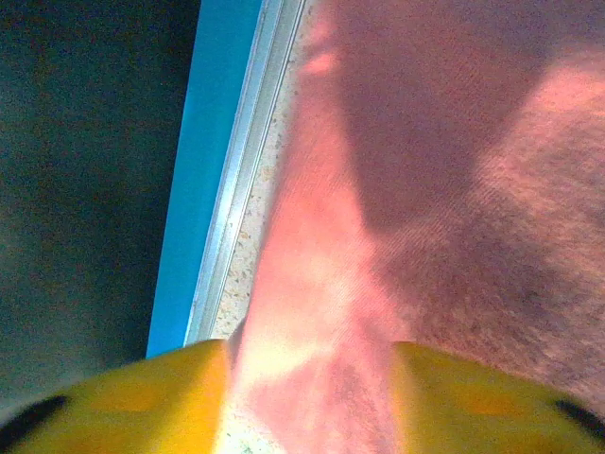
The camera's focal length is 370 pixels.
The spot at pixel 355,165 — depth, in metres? 0.125 metres
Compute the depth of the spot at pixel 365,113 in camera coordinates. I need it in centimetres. 12.0 centimetres
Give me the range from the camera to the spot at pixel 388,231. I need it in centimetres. 12.3 centimetres
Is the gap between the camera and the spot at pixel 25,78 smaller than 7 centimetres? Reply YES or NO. NO
